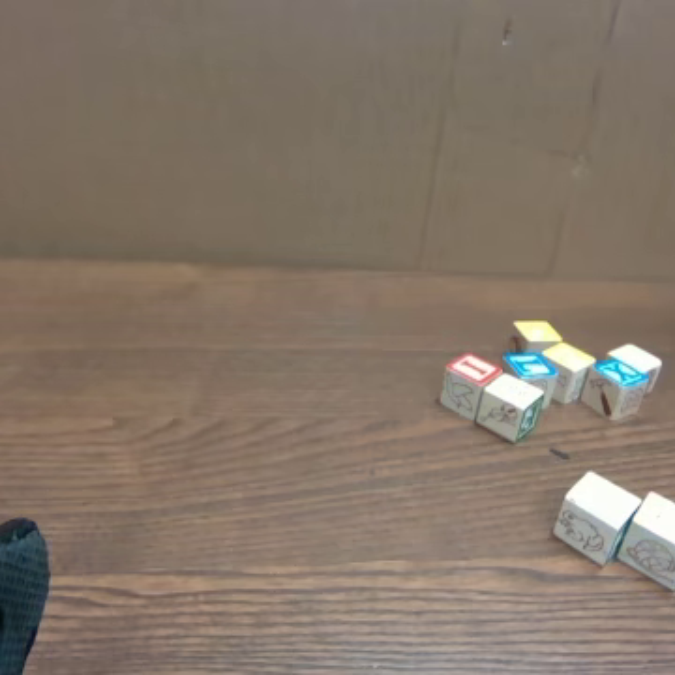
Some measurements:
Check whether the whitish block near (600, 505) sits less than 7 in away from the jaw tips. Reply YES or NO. NO.
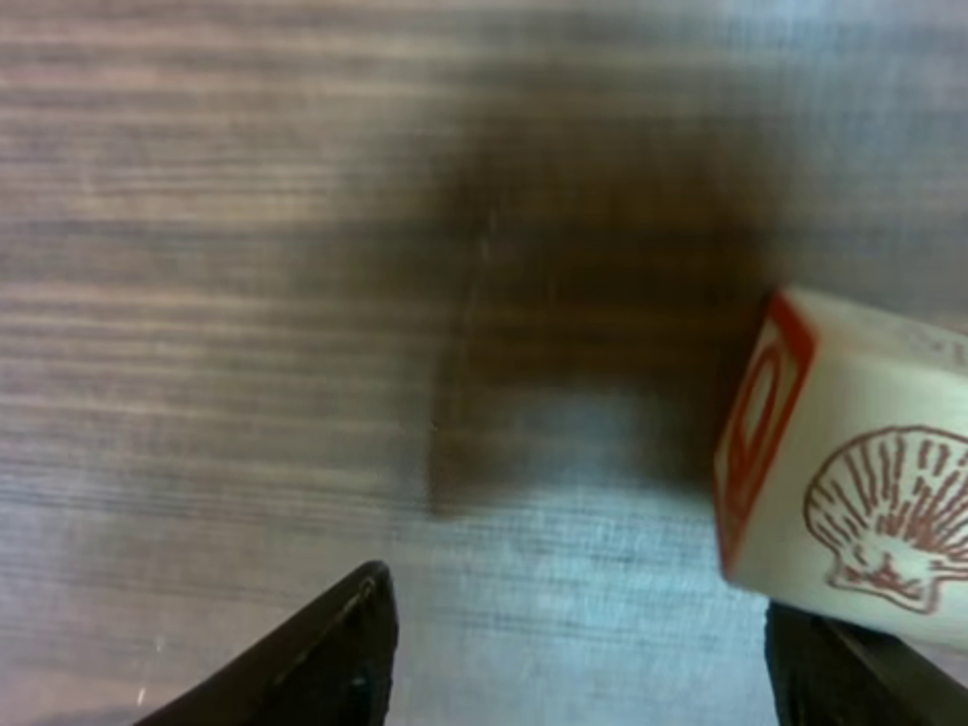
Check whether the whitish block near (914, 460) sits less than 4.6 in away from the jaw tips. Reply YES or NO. YES.
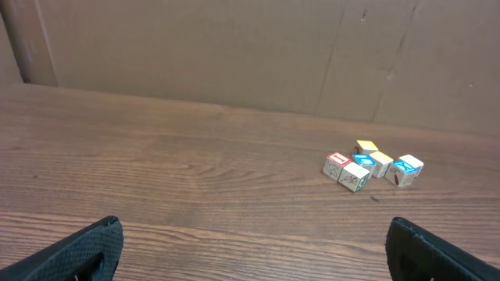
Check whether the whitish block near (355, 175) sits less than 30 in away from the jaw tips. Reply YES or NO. YES.
